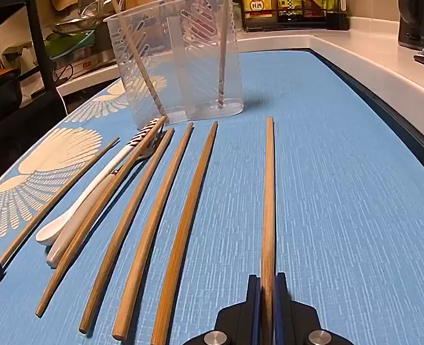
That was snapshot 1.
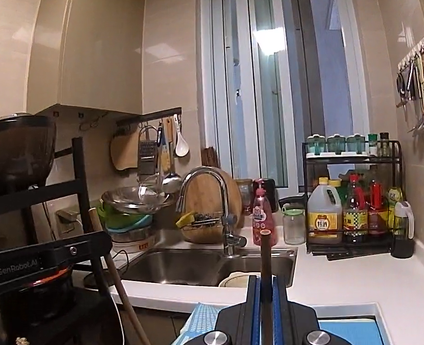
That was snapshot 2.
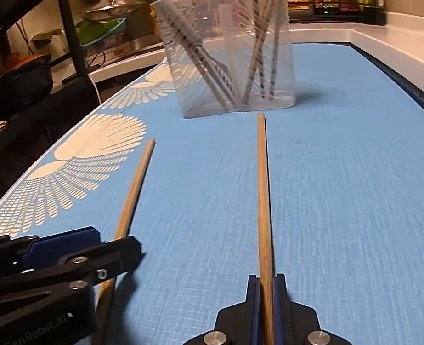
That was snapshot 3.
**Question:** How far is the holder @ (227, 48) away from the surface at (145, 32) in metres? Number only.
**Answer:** 1.209

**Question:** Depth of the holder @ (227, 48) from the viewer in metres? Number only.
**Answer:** 0.300

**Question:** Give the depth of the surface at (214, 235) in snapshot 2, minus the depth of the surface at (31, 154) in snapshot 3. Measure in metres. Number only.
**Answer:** 0.536

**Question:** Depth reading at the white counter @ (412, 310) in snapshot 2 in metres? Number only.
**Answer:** 0.485

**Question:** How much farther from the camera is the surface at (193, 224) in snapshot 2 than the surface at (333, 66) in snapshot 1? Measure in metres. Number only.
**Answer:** 0.640

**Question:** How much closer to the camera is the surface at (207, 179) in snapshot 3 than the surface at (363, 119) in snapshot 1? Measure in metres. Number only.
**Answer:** 0.053

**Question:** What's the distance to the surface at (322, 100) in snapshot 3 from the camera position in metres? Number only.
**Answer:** 0.312

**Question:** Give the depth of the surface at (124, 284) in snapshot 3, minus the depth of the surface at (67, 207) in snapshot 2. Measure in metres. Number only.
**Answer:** -0.968

